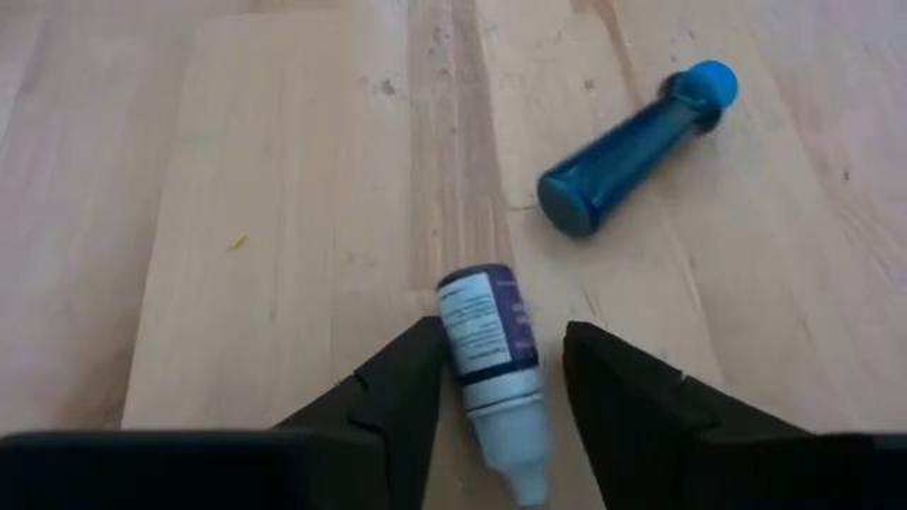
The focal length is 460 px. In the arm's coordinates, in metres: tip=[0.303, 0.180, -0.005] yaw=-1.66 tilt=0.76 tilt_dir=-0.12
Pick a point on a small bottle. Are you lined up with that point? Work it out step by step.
Small bottle: pixel (479, 302)
Where the gripper would land, going straight down: (501, 334)
Error right in the image: about -0.006 m
Error up in the image: about 0.002 m
Image right, in the arm's axes = (cos(yaw), sin(yaw)) = (cos(-1.66), sin(-1.66)) = (-0.089, -0.996)
Image up, in the arm's axes = (-sin(yaw), cos(yaw)) = (0.996, -0.089)
Move = error right * image right + error up * image up = -0.006 * (-0.089, -0.996) + 0.002 * (0.996, -0.089) = (0.003, 0.006) m
Goal = tip + move = (0.303, 0.180) + (0.003, 0.006) = (0.306, 0.186) m
Length of the move = sqrt(0.003^2 + 0.006^2) = 0.007 m
Lined up (within 0.02 m)? 0.007 < 0.02, so yes
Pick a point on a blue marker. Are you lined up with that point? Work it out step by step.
Blue marker: pixel (584, 186)
Where the gripper would land, going straight down: (501, 334)
Error right in the image: about 0.018 m
Error up in the image: about 0.031 m
Image right, in the arm's axes = (cos(yaw), sin(yaw)) = (cos(-1.66), sin(-1.66)) = (-0.089, -0.996)
Image up, in the arm's axes = (-sin(yaw), cos(yaw)) = (0.996, -0.089)
Move = error right * image right + error up * image up = 0.018 * (-0.089, -0.996) + 0.031 * (0.996, -0.089) = (0.029, -0.021) m
Goal = tip + move = (0.303, 0.180) + (0.029, -0.021) = (0.332, 0.159) m
Length of the move = sqrt(0.029^2 + (-0.021)^2) = 0.036 m
Lined up (within 0.02 m)? 0.036 >= 0.02, so no
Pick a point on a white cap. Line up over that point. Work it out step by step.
White cap: pixel (512, 427)
Where the gripper would land, going straight down: (501, 334)
Error right in the image: about 0.001 m
Error up in the image: about -0.021 m
Image right, in the arm's axes = (cos(yaw), sin(yaw)) = (cos(-1.66), sin(-1.66)) = (-0.089, -0.996)
Image up, in the arm's axes = (-sin(yaw), cos(yaw)) = (0.996, -0.089)
Move = error right * image right + error up * image up = 0.001 * (-0.089, -0.996) + (-0.021) * (0.996, -0.089) = (-0.021, 0.001) m
Goal = tip + move = (0.303, 0.180) + (-0.021, 0.001) = (0.282, 0.181) m
Length of the move = sqrt((-0.021)^2 + 0.001^2) = 0.021 m
Lined up before the move (within 0.02 m)? 0.021 >= 0.02, so no
